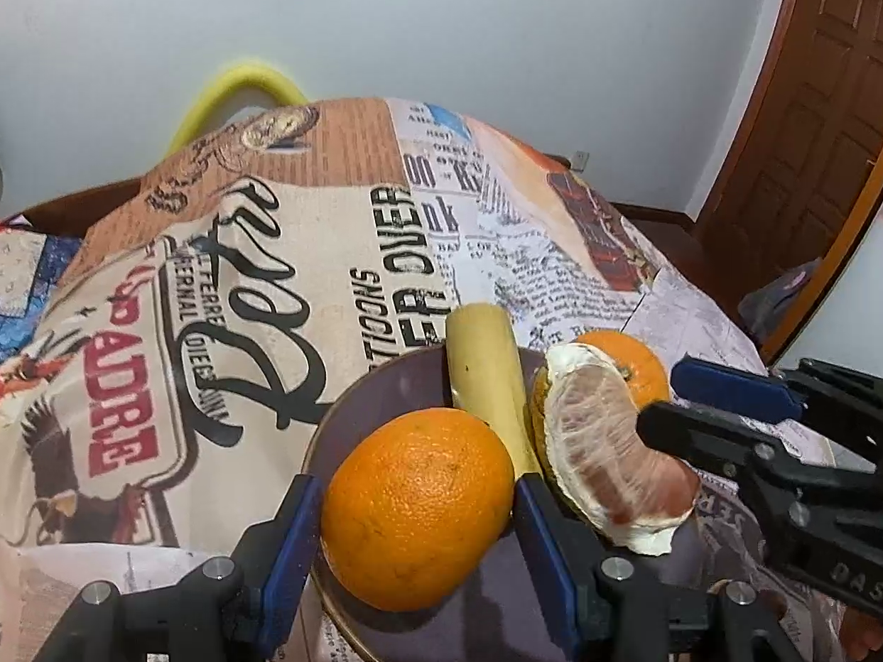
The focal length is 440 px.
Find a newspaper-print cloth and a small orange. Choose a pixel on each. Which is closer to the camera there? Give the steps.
Newspaper-print cloth: pixel (290, 253), depth ≈ 32.3 cm
Small orange: pixel (417, 503), depth ≈ 9.9 cm
Depths: 9.9 < 32.3
Closer: small orange
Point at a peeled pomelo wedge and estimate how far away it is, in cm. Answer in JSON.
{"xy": [634, 493], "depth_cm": 17.3}
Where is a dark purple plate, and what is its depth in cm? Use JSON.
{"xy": [480, 653], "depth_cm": 14.1}
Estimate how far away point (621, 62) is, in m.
1.23
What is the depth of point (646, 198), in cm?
182.7
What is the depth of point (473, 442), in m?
0.11
